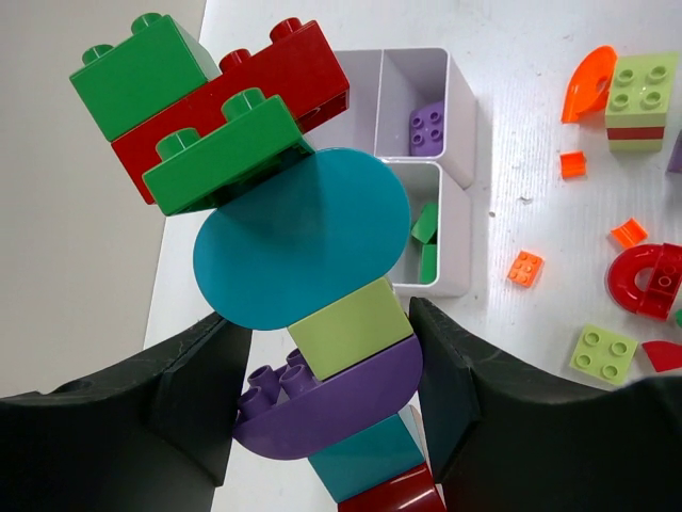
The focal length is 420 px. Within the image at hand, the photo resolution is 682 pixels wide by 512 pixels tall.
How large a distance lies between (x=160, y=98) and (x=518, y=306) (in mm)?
295

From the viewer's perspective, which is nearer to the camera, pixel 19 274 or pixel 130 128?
pixel 130 128

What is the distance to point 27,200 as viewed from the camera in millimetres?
482

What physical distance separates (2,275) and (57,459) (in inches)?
21.10

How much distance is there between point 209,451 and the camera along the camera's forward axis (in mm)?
107

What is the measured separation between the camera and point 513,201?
342 millimetres

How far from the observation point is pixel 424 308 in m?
0.13

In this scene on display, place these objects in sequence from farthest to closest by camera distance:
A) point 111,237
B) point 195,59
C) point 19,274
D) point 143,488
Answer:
point 111,237
point 19,274
point 195,59
point 143,488

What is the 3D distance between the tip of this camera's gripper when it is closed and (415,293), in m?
0.19

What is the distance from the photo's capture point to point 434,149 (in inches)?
13.63

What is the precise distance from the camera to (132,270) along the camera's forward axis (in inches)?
23.15

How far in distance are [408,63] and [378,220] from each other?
0.922 ft

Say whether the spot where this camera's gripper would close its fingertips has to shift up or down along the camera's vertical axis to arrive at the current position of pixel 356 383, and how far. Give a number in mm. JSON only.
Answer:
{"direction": "down", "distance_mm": 19}

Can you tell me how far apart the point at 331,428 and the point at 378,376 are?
0.02 m

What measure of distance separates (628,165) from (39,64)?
621 millimetres

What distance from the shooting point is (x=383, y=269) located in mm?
115

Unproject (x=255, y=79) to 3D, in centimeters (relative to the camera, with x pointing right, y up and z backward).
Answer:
(-2.3, 4.7, -10.6)

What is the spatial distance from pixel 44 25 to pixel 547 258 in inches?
24.06

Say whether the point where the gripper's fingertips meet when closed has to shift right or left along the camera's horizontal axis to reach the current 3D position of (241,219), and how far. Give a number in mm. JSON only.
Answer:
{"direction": "left", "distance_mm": 21}

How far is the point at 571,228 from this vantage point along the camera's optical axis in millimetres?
313

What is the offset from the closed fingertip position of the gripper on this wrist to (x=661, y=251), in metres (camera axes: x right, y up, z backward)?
(0.209, 0.023, -0.115)

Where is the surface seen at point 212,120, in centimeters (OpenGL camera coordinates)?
(-3.4, 3.7, -10.8)

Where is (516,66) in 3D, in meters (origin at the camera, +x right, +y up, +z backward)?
(0.150, 0.170, -0.361)

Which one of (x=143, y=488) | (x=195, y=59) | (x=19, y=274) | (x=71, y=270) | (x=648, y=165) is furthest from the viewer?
(x=71, y=270)

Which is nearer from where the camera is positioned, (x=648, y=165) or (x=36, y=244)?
(x=648, y=165)

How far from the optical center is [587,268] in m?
0.30

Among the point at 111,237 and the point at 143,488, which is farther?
the point at 111,237
